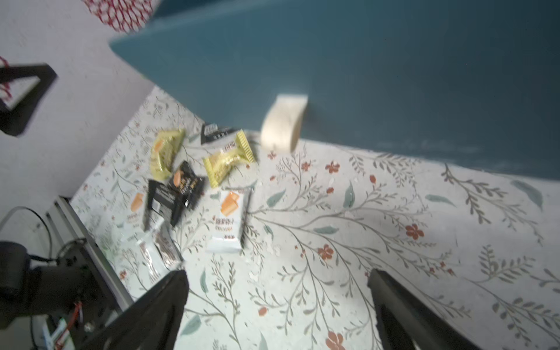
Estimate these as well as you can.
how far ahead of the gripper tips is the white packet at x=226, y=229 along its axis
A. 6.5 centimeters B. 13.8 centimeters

B

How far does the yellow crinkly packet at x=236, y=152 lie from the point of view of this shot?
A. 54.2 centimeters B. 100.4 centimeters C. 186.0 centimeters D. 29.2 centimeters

D

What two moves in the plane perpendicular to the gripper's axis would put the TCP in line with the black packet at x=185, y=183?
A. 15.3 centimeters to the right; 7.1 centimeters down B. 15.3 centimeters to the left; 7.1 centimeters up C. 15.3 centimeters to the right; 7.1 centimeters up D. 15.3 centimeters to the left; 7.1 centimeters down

D

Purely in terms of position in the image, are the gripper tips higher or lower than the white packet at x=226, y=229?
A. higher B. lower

B

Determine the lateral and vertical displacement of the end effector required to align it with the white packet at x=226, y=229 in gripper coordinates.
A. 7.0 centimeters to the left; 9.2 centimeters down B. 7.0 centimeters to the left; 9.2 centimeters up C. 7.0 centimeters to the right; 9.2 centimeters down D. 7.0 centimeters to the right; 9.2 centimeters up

A

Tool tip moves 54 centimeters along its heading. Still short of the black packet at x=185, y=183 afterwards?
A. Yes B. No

B

